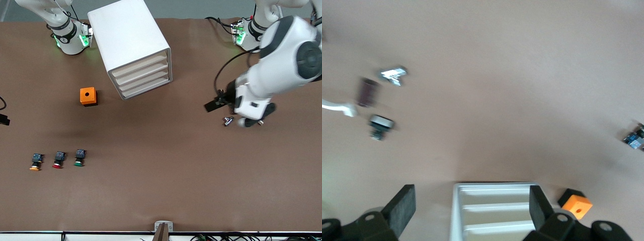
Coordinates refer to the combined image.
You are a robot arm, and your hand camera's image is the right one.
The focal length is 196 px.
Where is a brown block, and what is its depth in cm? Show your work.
Position in the image: (367, 92)
Opposite edges: (362, 106), (371, 80)
Apparent size = sqrt((371 - 362)^2 + (106 - 80)^2) = 28 px
Real size: about 6.5 cm
Distance from the camera = focal length * real size / apparent size = 196 * 6.5 / 28 = 45.5 cm
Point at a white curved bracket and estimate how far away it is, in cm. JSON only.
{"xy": [334, 106], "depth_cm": 44.9}
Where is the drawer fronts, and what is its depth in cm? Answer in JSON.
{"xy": [495, 210], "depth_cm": 56.7}
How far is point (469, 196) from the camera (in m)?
0.61
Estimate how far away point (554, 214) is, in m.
0.11
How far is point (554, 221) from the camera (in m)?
0.10
